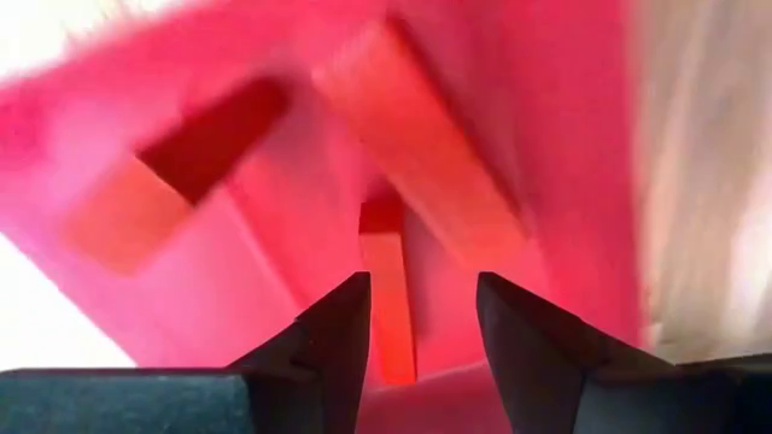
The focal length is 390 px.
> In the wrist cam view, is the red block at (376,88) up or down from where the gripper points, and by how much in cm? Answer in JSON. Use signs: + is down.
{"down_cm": -5.3}
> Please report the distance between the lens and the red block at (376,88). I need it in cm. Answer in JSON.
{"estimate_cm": 11.4}
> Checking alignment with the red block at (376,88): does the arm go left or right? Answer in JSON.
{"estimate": "left"}
